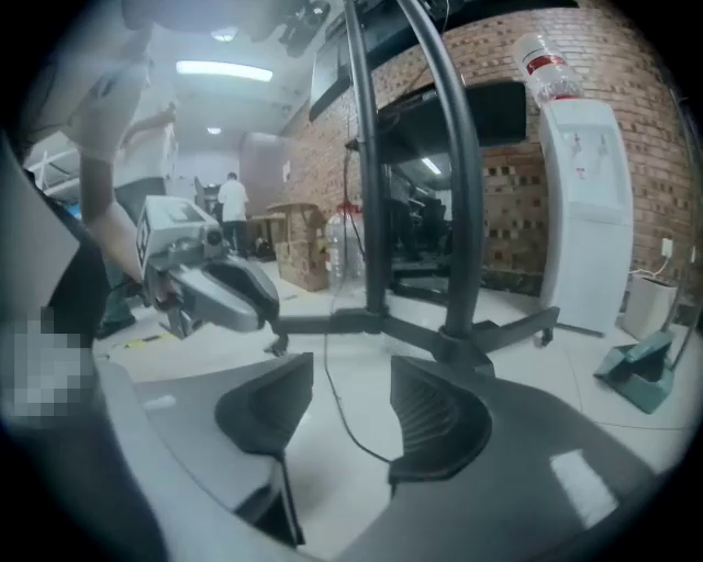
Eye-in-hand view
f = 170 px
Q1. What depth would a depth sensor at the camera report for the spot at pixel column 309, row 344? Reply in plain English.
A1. 47.0 cm or so.

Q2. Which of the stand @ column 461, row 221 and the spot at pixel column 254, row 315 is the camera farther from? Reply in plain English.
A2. The stand @ column 461, row 221 is more distant.

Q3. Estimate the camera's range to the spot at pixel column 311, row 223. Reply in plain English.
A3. Roughly 196.0 cm.

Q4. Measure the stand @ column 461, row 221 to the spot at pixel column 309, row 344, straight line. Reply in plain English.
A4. The distance is about 48.0 cm.

